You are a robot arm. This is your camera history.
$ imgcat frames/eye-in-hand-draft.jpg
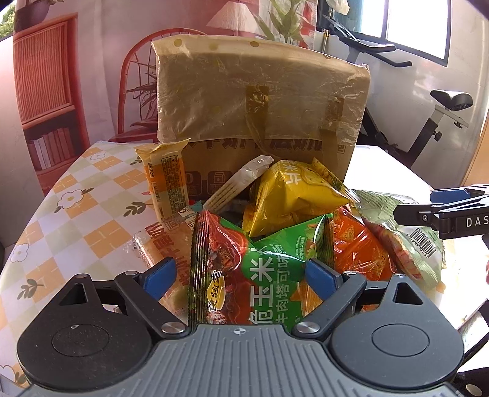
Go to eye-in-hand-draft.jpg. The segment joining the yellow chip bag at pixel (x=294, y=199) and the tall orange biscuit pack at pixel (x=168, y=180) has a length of 131 mm.
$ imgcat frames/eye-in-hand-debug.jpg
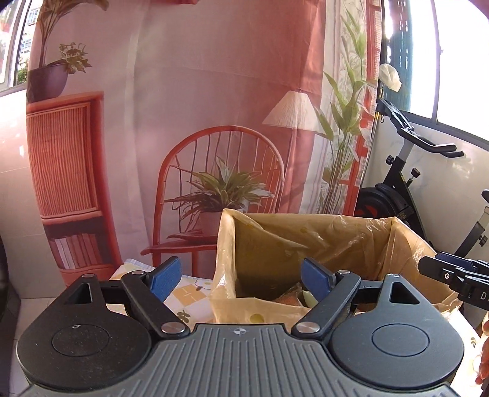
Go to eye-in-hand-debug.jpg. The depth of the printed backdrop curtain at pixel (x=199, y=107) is 516 mm.
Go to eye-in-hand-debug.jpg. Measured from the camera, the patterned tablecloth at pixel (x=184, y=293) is 442 mm away.
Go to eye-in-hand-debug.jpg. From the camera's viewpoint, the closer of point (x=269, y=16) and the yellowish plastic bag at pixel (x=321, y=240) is the yellowish plastic bag at pixel (x=321, y=240).
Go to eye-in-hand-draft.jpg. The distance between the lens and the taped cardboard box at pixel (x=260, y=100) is 258 mm.
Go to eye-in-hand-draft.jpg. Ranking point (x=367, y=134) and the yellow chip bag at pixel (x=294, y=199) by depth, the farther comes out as point (x=367, y=134).
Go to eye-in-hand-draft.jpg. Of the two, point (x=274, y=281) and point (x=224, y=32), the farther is point (x=224, y=32).
